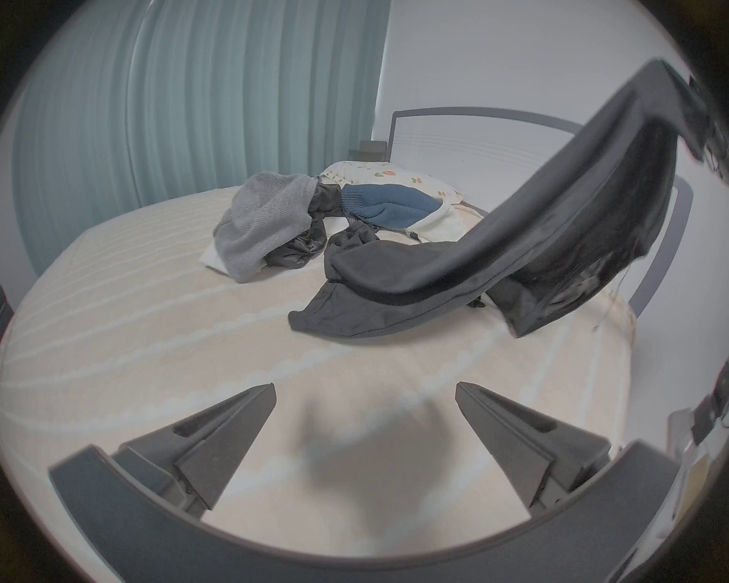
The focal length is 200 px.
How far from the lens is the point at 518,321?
218mm

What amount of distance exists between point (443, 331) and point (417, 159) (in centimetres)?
105.6

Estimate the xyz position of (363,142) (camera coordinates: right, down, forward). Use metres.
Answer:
(0.005, -1.147, 1.301)

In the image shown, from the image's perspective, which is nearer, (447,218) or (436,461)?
(436,461)

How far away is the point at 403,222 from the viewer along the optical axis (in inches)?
16.07

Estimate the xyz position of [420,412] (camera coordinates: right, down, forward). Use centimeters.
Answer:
(4.8, 10.3, 14.6)

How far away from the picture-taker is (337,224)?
40.7 cm

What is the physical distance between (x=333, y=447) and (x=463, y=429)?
10.7 centimetres

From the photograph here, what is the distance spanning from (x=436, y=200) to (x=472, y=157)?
0.56 metres

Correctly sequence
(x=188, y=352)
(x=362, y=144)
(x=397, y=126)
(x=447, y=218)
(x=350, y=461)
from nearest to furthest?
(x=350, y=461)
(x=188, y=352)
(x=447, y=218)
(x=397, y=126)
(x=362, y=144)

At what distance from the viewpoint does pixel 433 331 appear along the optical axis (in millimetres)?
219

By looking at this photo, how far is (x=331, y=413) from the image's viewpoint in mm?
141

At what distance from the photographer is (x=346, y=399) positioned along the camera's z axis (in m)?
0.15

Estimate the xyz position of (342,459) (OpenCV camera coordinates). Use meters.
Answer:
(-0.015, 0.121, 0.114)

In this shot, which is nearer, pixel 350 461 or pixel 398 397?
pixel 350 461

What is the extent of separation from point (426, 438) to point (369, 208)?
0.41 metres

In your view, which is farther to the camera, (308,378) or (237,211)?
(237,211)

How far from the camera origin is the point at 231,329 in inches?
7.49

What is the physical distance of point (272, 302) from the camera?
23.1 centimetres

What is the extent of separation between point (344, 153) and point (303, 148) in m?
0.35

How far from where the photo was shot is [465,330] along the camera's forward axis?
0.22m

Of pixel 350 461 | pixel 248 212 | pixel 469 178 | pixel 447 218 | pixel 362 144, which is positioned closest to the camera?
pixel 350 461

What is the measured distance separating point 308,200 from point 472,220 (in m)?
0.59
